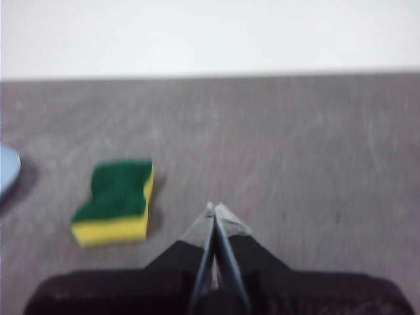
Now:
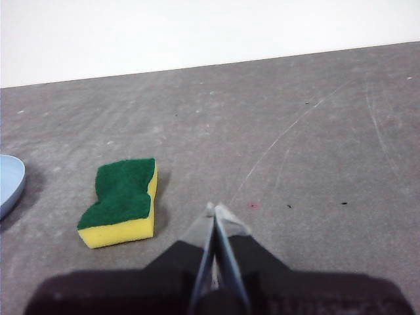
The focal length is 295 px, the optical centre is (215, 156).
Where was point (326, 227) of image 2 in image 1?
[320, 238]
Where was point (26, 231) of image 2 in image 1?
[17, 225]
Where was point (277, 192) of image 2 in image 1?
[272, 201]
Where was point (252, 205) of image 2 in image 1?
[247, 211]
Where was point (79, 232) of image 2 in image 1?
[72, 228]
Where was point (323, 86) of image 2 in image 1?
[322, 104]
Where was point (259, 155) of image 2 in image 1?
[256, 164]
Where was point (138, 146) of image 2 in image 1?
[136, 147]
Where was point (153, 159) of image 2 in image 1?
[150, 161]
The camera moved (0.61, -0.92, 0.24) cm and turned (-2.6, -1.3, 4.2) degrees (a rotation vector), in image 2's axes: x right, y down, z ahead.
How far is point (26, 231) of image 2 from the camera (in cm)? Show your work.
Same point in image 1: (17, 225)
Lens distortion: small
Corrected for the turn = (17, 225) rotated by (2.6, 1.3, -4.2) degrees = (33, 224)
Shift in x = 33 − 26 = 7 px, too small to triangulate
Depth by eye ≈ 32.1 cm
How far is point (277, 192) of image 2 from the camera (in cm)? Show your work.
Same point in image 1: (272, 201)
Lens distortion: small
Corrected for the turn = (272, 201) rotated by (2.6, 1.3, -4.2) degrees = (281, 183)
Shift in y = 183 − 192 = -9 px, too small to triangulate
Depth by eye ≈ 31.8 cm
